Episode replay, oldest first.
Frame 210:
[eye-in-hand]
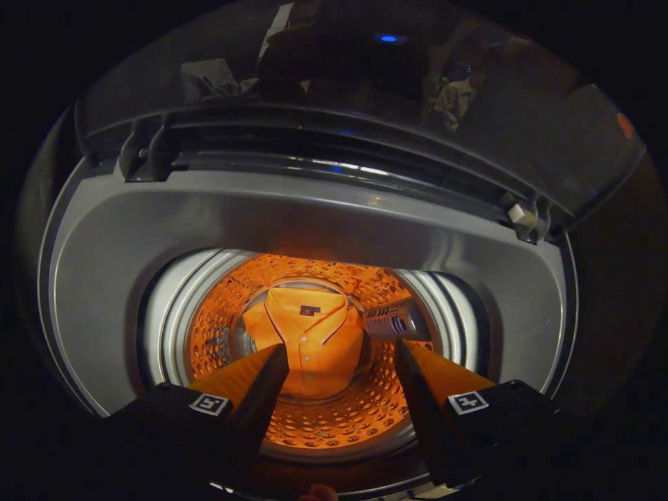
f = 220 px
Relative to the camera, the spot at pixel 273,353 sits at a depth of 137 mm.
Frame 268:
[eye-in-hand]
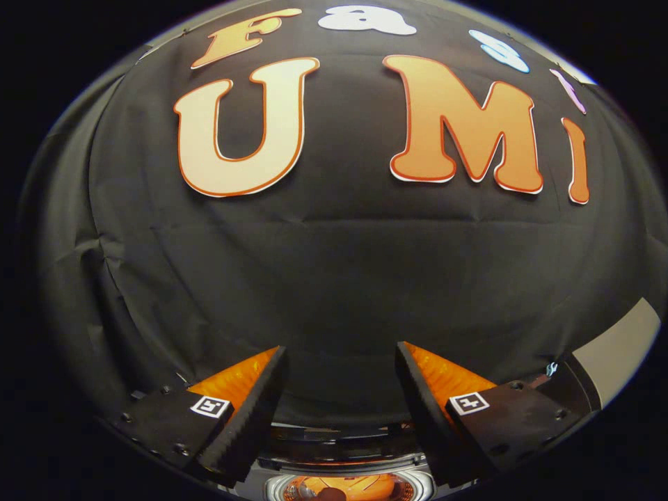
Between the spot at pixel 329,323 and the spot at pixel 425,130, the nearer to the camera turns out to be the spot at pixel 425,130.
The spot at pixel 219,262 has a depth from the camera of 437 mm.
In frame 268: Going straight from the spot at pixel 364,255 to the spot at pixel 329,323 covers 196 mm.
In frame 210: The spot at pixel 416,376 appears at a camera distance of 97 mm.
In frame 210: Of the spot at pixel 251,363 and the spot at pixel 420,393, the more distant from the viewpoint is the spot at pixel 251,363.
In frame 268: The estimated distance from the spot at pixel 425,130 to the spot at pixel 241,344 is 709 mm.
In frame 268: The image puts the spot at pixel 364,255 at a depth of 408 mm.
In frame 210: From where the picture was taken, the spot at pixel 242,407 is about 66 mm away.
